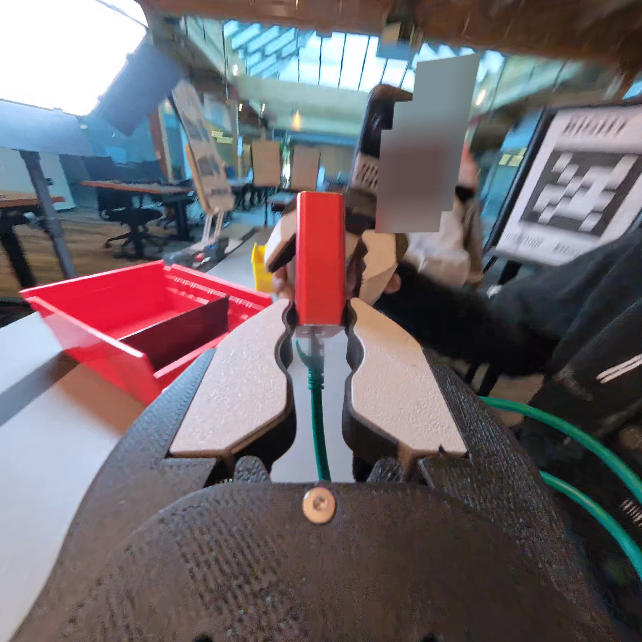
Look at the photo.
**Tell me the distance from the viewpoint to pixel (495,25).
A. 1780 millimetres
B. 7935 millimetres
C. 3758 millimetres**
C.

**Is pixel (331,451) in excess of 200 millimetres from the lens?
A. Yes
B. No**
A.

**Could you estimate how far pixel (209,19) is from the camera?
A. 7429 millimetres
B. 1962 millimetres
C. 3818 millimetres
D. 1008 millimetres**
C.

**Which one is less deep in the scene, pixel (634,308) or pixel (309,539)?
A. pixel (309,539)
B. pixel (634,308)**
A.

**Is pixel (608,373) more than 500 millimetres from where the picture was taken?
A. No
B. Yes**
A.

**What's the depth of pixel (532,88) in this frame?
A. 4623 millimetres
B. 9138 millimetres**
A.

**How far apart, point to point, are pixel (495,25) and pixel (209,19)?
A. 6449 millimetres
B. 4017 millimetres**
B.

